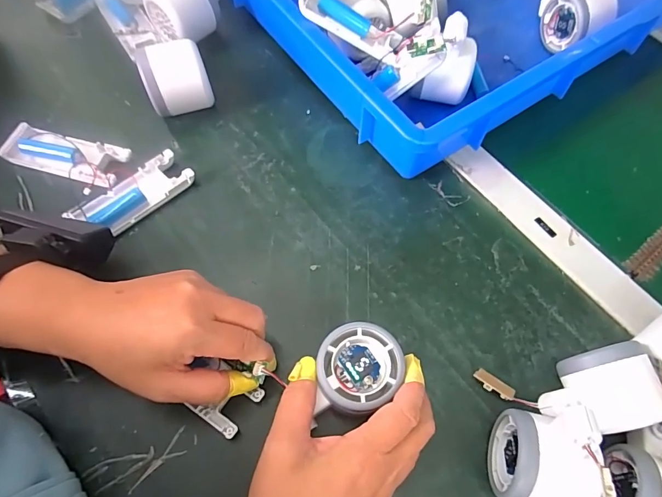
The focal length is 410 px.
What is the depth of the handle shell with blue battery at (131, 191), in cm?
35.8
